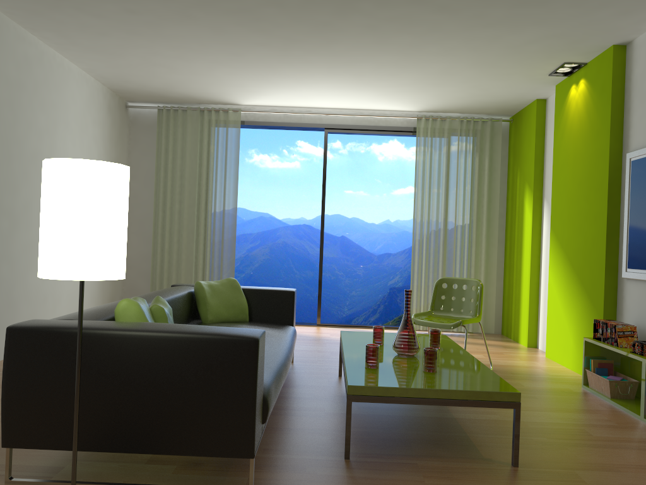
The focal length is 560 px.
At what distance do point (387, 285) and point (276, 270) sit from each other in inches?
102

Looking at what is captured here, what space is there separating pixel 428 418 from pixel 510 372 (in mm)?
1634

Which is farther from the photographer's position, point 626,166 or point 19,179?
point 19,179

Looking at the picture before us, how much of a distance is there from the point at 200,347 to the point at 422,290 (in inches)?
190

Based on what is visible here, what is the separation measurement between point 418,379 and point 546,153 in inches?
156

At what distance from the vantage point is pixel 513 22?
3.99 metres

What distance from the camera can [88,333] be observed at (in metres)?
2.20

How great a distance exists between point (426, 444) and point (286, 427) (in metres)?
0.75

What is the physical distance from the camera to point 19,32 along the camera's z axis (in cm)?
442

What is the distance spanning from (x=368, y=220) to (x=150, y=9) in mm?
9369

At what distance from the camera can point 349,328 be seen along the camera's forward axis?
678cm

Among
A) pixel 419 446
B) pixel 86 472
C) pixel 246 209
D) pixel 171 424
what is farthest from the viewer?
pixel 246 209

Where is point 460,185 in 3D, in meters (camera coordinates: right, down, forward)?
(1.65, -0.68, 6.70)

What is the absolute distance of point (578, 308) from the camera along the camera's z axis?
15.6 ft

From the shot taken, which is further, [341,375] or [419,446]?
[341,375]

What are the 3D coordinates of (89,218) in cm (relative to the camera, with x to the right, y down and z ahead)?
(-77, -8, 183)

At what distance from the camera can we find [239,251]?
12.8 m

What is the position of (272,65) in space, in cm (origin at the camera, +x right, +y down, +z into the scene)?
(-46, -163, 517)

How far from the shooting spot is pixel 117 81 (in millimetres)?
5914

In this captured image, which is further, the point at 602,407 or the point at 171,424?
the point at 602,407

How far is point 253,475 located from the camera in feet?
7.24

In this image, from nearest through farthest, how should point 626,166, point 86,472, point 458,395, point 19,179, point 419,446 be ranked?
point 86,472 → point 458,395 → point 419,446 → point 626,166 → point 19,179

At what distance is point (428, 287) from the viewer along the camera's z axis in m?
6.73
